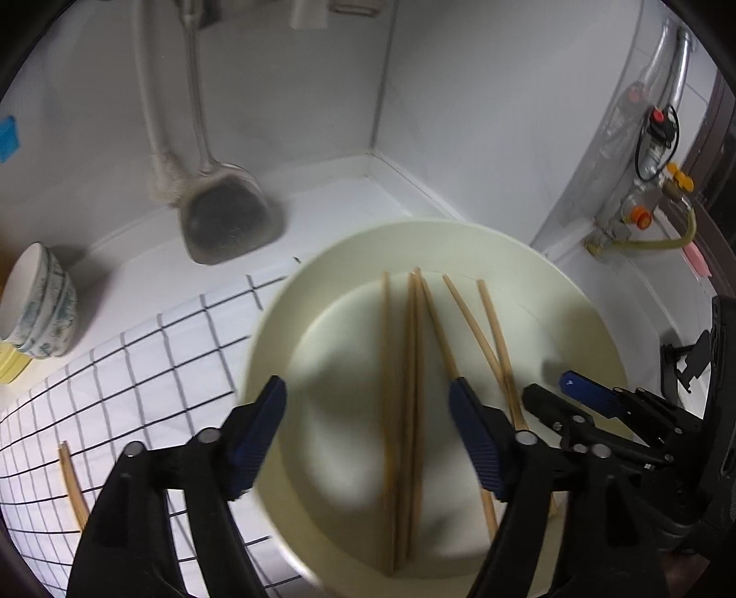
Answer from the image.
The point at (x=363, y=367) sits 20.3 centimeters from the camera.
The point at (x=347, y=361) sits 20.3 centimeters from the camera.
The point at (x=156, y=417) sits 17.2 centimeters from the camera.
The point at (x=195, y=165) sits 23.7 centimeters from the camera.
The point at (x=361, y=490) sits 15.5 centimeters from the camera.
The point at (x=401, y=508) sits 14.8 centimeters from the camera.
